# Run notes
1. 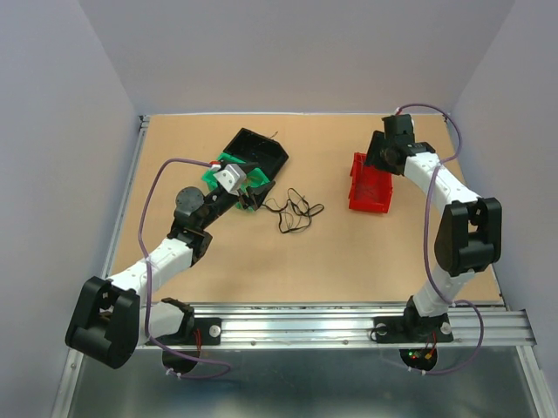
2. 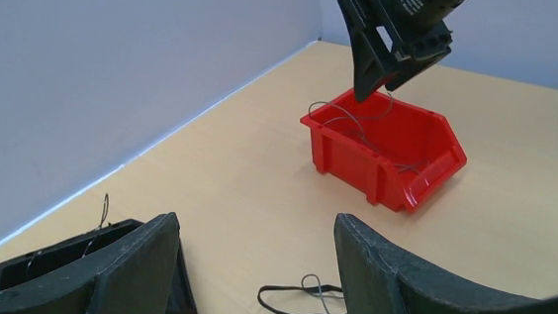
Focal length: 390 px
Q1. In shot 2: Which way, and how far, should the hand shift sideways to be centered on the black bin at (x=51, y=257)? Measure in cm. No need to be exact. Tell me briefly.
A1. Around 22 cm to the left.

